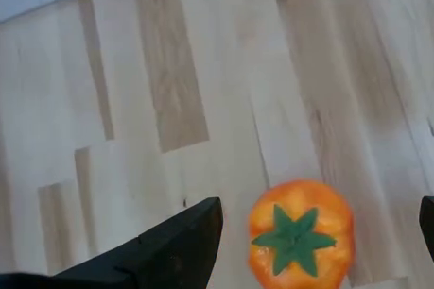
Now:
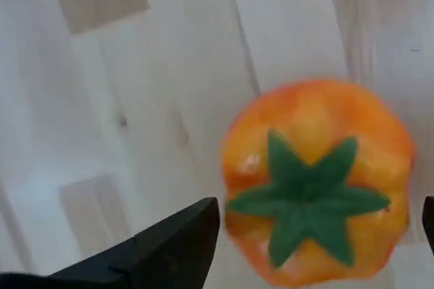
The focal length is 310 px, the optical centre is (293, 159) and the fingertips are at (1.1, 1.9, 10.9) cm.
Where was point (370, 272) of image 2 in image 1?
[330, 287]
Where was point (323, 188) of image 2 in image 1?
[301, 233]
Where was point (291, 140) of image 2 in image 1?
[285, 209]
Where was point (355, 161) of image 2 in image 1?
[317, 219]
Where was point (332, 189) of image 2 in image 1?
[305, 234]
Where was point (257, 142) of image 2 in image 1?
[268, 210]
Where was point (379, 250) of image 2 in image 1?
[333, 271]
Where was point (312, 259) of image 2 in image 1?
[295, 275]
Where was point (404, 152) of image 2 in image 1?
[344, 216]
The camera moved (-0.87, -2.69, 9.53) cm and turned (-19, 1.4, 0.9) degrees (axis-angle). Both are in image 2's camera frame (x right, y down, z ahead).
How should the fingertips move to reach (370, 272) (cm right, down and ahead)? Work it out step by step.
In image 1: (330, 287)
Lens distortion: small
Without the rotation = (330, 287) rotated by (19, -1.4, -0.9) degrees = (321, 177)
Parallax in y = 177 − 272 = -95 px
Pixels from centre = 177 − 159 = 18 px
Depth = (focal length × move down − pixels from centre × move ahead) ÷ parallax = (310 × (-2.69) − 18 × 9.53) ÷ (-95) = (-833.9 − 171.54) ÷ (-95) = -1005.44 ÷ (-95) = 10.6 cm
Right of the camera = (x − centre x) × depth ÷ focal length = (370 − 293) × 10.6 ÷ 310 = 2.6 cm
Down from the camera = (y − centre y) × depth ÷ focal length = (272 − 159) × 10.6 ÷ 310 = 3.9 cm
From the fingertips = (right, down, depth) − fingertips = (2.6, 3.9, 10.6) − (1.1, 1.9, 10.9) = (1.5, 2.0, -0.3) cm
Between the fingers? no
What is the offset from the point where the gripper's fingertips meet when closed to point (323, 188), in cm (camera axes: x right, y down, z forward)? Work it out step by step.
In image 1: (301, 233)
Lens distortion: small
Without the rotation = (301, 233) rotated by (19, -1.4, -0.9) degrees = (294, 129)
Parallax in y = 129 − 188 = -59 px
Pixels from centre = 129 − 159 = -30 px
Depth = (focal length × move down − pixels from centre × move ahead) ÷ parallax = (310 × (-2.69) − (-30) × 9.53) ÷ (-59) = (-833.9 − (-285.9)) ÷ (-59) = -548 ÷ (-59) = 9.3 cm
Right of the camera = (x − centre x) × depth ÷ focal length = (323 − 293) × 9.3 ÷ 310 = 0.9 cm
Down from the camera = (y − centre y) × depth ÷ focal length = (188 − 159) × 9.3 ÷ 310 = 0.9 cm
From the fingertips = (right, down, depth) − fingertips = (0.9, 0.9, 9.3) − (1.1, 1.9, 10.9) = (-0.2, -1.0, -1.6) cm
Between the fingers? maybe
